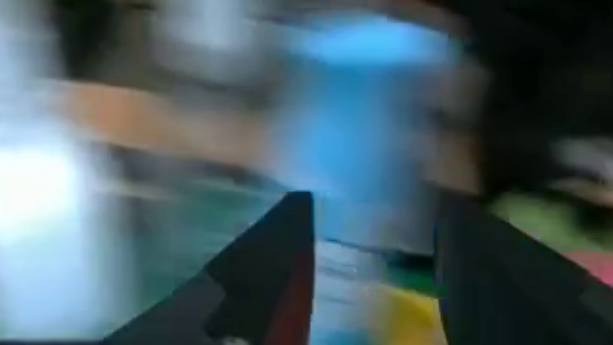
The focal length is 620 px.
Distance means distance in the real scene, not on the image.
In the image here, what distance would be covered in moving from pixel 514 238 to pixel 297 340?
0.032m

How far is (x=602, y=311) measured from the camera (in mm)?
66

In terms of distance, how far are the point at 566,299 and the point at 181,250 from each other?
0.930ft

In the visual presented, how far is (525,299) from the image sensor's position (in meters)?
0.069

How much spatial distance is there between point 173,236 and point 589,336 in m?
0.287

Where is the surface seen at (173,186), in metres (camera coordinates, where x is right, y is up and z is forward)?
(-0.069, -0.007, 0.321)

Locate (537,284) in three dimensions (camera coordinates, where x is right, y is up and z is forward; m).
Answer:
(0.026, -0.013, 0.072)

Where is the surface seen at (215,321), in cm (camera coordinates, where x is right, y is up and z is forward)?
(-0.9, -1.5, 6.4)

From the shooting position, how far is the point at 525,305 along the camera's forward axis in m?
0.069

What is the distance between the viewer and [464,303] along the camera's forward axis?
0.088 m

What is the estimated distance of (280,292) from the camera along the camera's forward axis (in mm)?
71

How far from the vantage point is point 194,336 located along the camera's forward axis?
0.200ft

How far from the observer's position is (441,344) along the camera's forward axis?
0.346 metres

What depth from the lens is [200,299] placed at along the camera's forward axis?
69 millimetres

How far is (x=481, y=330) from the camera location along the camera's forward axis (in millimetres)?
83
